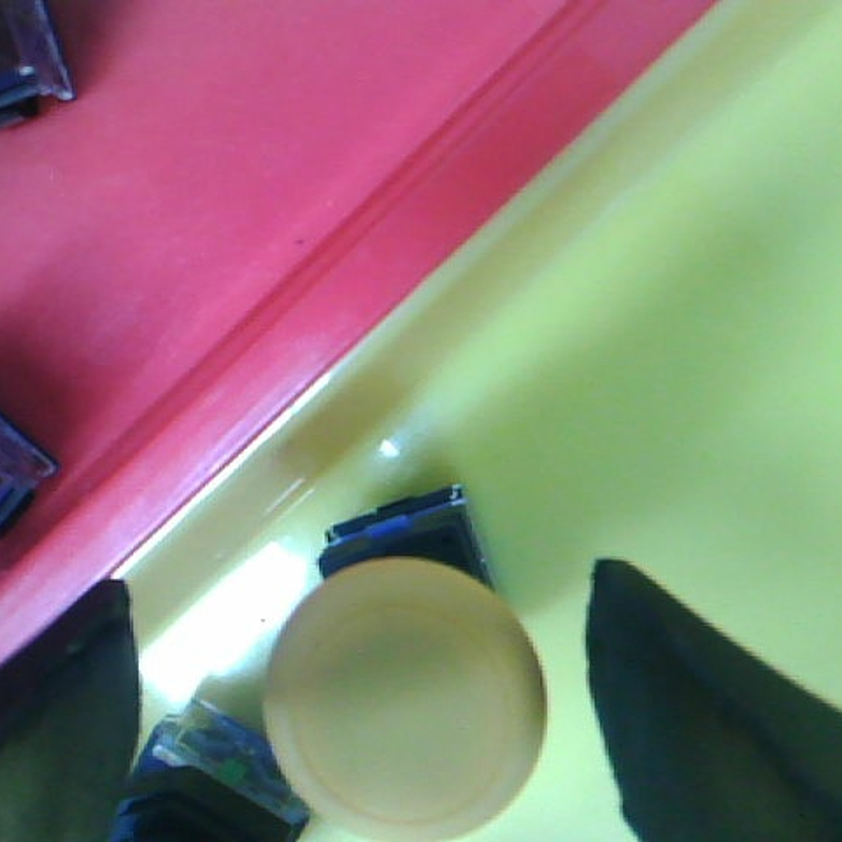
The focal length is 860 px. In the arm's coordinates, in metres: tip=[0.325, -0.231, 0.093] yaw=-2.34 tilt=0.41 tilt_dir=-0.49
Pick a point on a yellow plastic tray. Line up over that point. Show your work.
Yellow plastic tray: at (660, 369)
Going straight down, the gripper lands at: (375, 635)
Error right in the image ≈ 0.054 m
Error up in the image ≈ 0.039 m
Image right, in the arm's axes = (cos(yaw), sin(yaw)) = (cos(-2.34), sin(-2.34)) = (-0.696, -0.718)
Image up, in the arm's axes = (-sin(yaw), cos(yaw)) = (0.718, -0.696)
Move = error right × image right + error up × image up = 0.054 × (-0.696, -0.718) + 0.039 × (0.718, -0.696) = (-0.010, -0.066) m
Goal = tip + move = (0.325, -0.231) + (-0.010, -0.066) = (0.315, -0.297) m
Length of the move = √((-0.010)² + (-0.066)²) = 0.067 m
Lined up already (within 0.02 m)? 0.067 ≥ 0.02, so no
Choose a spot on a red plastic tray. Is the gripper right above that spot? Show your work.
Red plastic tray: at (141, 264)
Going straight down, the gripper lands at: (375, 635)
Error right in the image ≈ -0.060 m
Error up in the image ≈ 0.066 m
Image right, in the arm's axes = (cos(yaw), sin(yaw)) = (cos(-2.34), sin(-2.34)) = (-0.696, -0.718)
Image up, in the arm's axes = (-sin(yaw), cos(yaw)) = (0.718, -0.696)
Move = error right × image right + error up × image up = -0.060 × (-0.696, -0.718) + 0.066 × (0.718, -0.696) = (0.089, -0.003) m
Goal = tip + move = (0.325, -0.231) + (0.089, -0.003) = (0.414, -0.234) m
Length of the move = √(0.089² + (-0.003)²) = 0.089 m
Lined up (within 0.02 m)? 0.089 ≥ 0.02, so no
